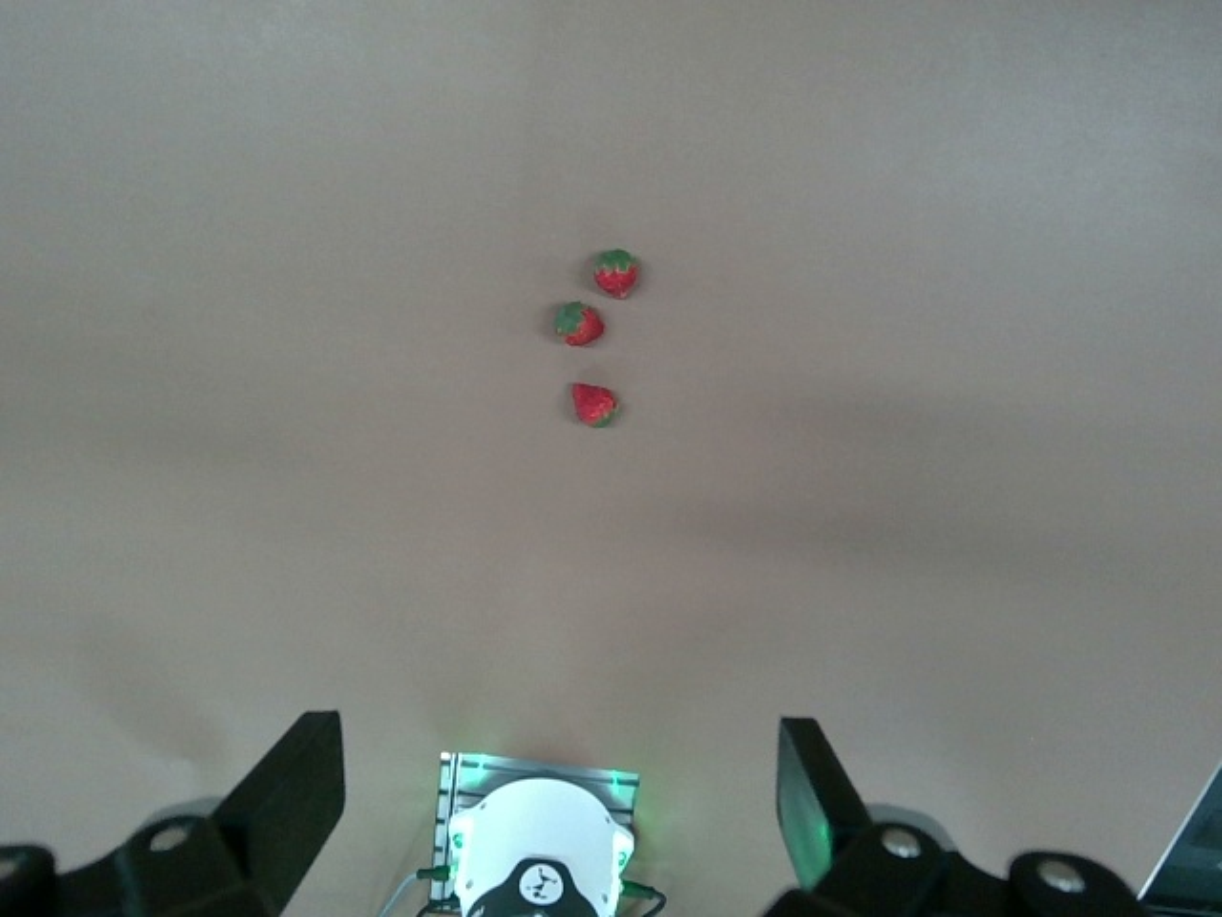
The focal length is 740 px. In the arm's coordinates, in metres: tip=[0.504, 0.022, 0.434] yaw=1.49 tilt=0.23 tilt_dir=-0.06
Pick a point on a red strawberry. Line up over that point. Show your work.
Red strawberry: pixel (579, 323)
Spot straight below the gripper: (592, 345)
Offset right in the picture ~ -0.010 m
Offset up in the picture ~ 0.019 m
Picture right, in the arm's axes = (cos(yaw), sin(yaw)) = (cos(1.49), sin(1.49)) = (0.081, 0.997)
Picture up, in the arm's axes = (-sin(yaw), cos(yaw)) = (-0.997, 0.081)
Move = offset right * picture right + offset up * picture up = -0.010 * (0.081, 0.997) + 0.019 * (-0.997, 0.081) = (-0.020, -0.008) m
Goal = tip + move = (0.504, 0.022) + (-0.020, -0.008) = (0.484, 0.014) m
Distance to move = sqrt((-0.020)**2 + (-0.008)**2) = 0.022 m
Already lined up (within 0.02 m)? 0.022 >= 0.02, so no
